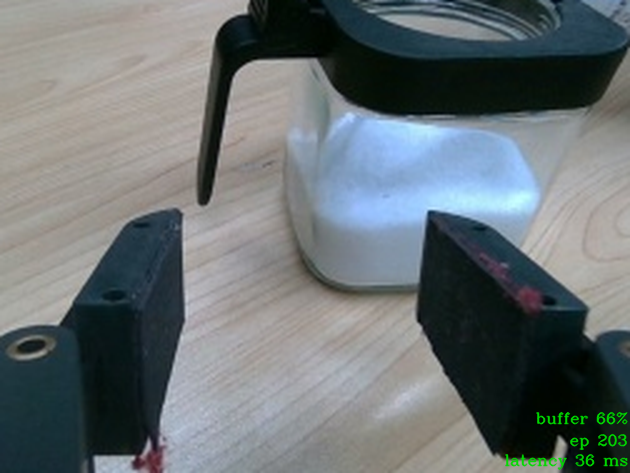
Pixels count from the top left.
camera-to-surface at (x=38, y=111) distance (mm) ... 233
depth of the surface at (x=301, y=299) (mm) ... 173
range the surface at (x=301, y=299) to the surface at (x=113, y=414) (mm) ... 104
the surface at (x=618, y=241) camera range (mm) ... 213
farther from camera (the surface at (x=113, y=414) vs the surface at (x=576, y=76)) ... surface at (x=576, y=76)
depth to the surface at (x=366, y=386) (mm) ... 154
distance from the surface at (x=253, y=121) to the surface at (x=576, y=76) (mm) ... 144
